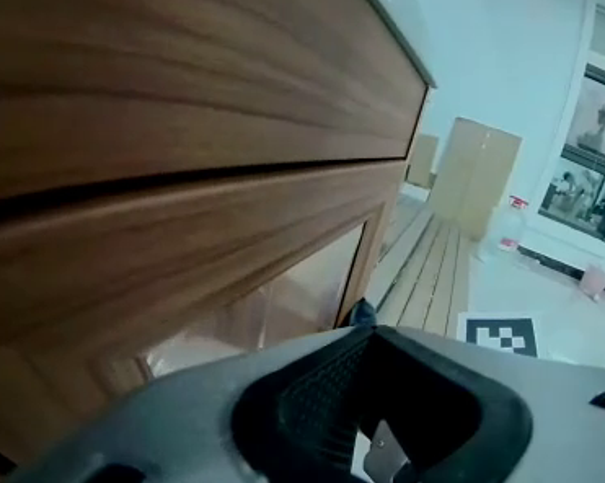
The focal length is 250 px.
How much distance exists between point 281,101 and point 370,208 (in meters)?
0.132

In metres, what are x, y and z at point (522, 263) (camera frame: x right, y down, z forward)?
(1.792, 0.253, 1.534)

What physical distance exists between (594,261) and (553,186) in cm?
83.8

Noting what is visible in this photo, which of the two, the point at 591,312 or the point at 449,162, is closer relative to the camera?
the point at 591,312

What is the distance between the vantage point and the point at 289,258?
126mm

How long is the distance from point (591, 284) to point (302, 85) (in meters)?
2.555

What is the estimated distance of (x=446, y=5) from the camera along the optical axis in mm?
1336

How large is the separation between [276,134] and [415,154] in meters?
2.252

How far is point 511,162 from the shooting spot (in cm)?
148.9

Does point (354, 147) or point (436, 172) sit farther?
point (436, 172)

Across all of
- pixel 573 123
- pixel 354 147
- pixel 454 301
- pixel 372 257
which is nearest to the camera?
pixel 354 147

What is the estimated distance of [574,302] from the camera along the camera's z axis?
1094mm

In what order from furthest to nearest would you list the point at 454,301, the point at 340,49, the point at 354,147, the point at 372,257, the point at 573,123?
the point at 573,123, the point at 454,301, the point at 372,257, the point at 354,147, the point at 340,49

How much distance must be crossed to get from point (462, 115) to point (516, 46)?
0.808 m

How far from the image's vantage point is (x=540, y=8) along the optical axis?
2.800 feet

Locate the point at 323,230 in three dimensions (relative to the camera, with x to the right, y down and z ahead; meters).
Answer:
(0.012, -0.006, 0.140)

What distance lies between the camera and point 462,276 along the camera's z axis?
1.122 meters

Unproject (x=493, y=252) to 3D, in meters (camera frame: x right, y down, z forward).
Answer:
(1.360, 0.120, 1.443)

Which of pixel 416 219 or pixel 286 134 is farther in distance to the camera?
pixel 416 219

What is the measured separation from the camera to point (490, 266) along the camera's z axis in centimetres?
143.7

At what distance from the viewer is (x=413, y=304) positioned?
0.905 m

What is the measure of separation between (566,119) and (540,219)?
0.916 metres

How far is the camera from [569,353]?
740 mm
